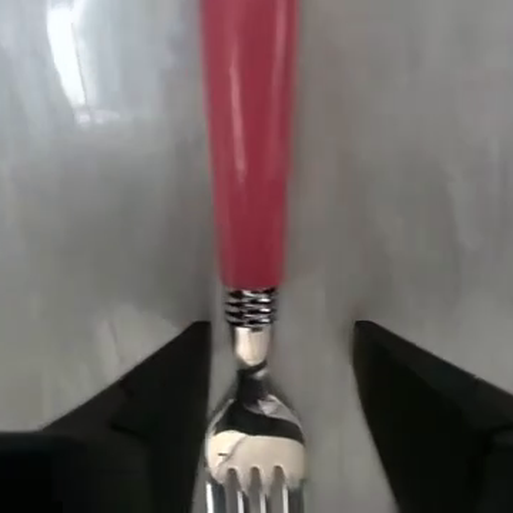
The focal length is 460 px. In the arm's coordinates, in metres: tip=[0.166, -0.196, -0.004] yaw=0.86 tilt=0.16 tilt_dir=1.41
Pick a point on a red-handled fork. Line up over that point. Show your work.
Red-handled fork: at (248, 157)
Spot straight below the gripper: (280, 340)
Offset right in the image ≈ -0.010 m
Offset up in the image ≈ 0.043 m
Image right, in the arm's axes = (cos(yaw), sin(yaw)) = (cos(0.86), sin(0.86)) = (0.652, 0.758)
Image up, in the arm's axes = (-sin(yaw), cos(yaw)) = (-0.758, 0.652)
Move = offset right × image right + offset up × image up = -0.010 × (0.652, 0.758) + 0.043 × (-0.758, 0.652) = (-0.039, 0.020) m
New position = tip + move = (0.166, -0.196) + (-0.039, 0.020) = (0.127, -0.176) m
Distance to move = √((-0.039)² + 0.020²) = 0.044 m
Lined up already (within 0.02 m)? 0.044 ≥ 0.02, so no
